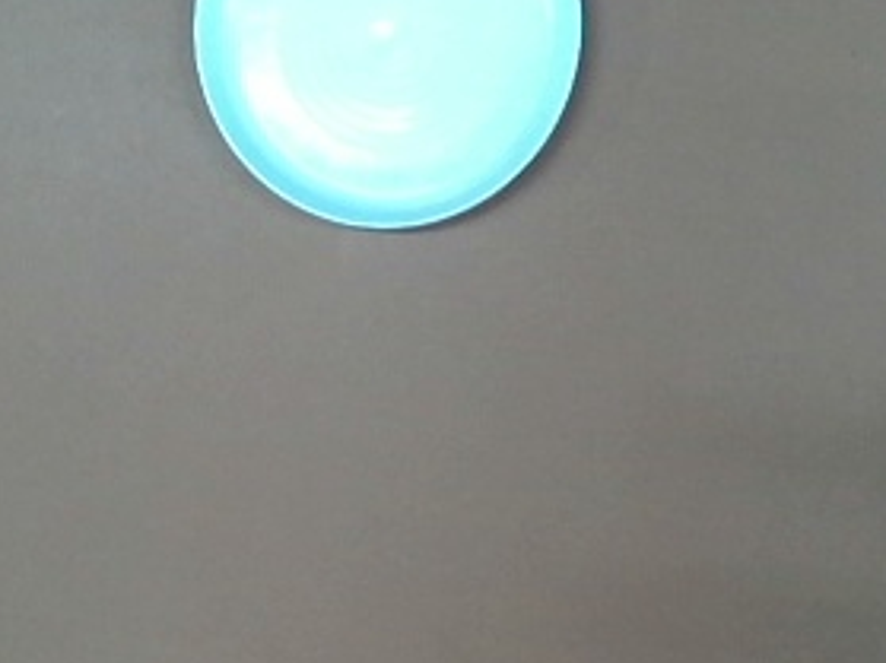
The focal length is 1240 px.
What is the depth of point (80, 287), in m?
0.631
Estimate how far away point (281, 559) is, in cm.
64.5
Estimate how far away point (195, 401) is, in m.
0.635
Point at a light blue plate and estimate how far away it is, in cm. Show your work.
Location: (389, 7)
Edge pixels: (195, 26), (579, 26)
Size in the image = 579 - 195 = 384 px
Real size ≈ 18.3 cm
Distance = focal length × real size / size in the image = 1240 × 18.3 / 384 = 59.1 cm
